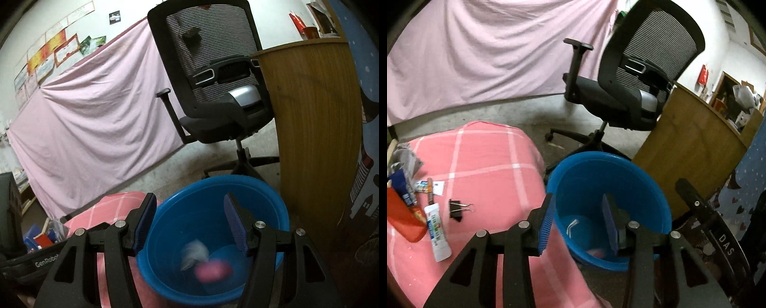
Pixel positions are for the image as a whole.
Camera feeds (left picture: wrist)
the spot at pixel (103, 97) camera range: 87.2 cm.
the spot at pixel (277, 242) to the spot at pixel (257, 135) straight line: 147.1 cm.
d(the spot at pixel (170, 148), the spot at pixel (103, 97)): 67.2 cm.
